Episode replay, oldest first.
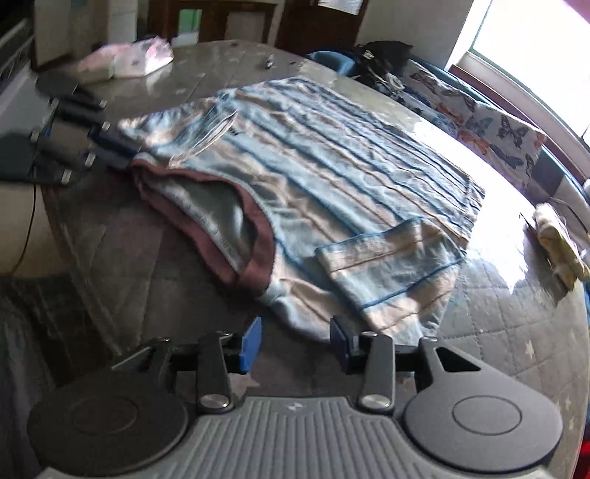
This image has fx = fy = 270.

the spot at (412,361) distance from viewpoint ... 8 cm
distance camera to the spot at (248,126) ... 33 cm
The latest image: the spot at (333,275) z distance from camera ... 21 cm
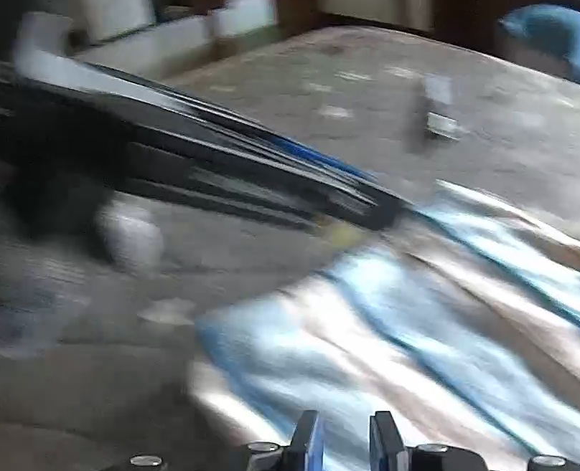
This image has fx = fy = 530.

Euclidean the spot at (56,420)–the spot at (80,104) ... 16 cm
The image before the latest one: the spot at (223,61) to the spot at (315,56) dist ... 111 cm
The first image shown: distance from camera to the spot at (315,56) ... 130 cm
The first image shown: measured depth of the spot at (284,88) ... 43 cm
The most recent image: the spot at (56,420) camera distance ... 22 cm
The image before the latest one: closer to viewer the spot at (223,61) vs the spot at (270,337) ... the spot at (270,337)
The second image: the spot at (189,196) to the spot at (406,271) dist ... 13 cm
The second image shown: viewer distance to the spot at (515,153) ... 36 cm
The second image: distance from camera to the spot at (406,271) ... 26 cm
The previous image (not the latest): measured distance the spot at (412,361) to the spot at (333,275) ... 13 cm
